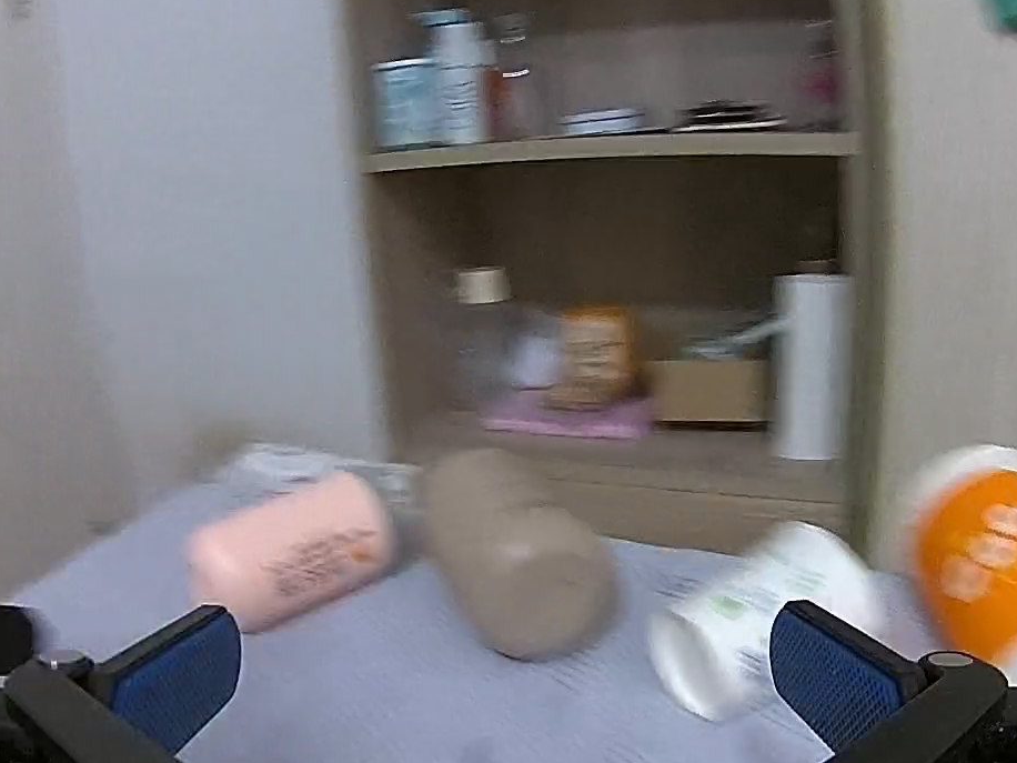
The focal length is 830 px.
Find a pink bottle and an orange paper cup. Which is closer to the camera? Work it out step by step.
Pink bottle: at (292, 554), depth ≈ 41.4 cm
Orange paper cup: at (984, 539), depth ≈ 32.6 cm
Comparison: 32.6 < 41.4
Answer: orange paper cup
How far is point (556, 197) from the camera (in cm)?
100.0
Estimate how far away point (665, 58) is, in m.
0.89
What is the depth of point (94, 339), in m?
1.46
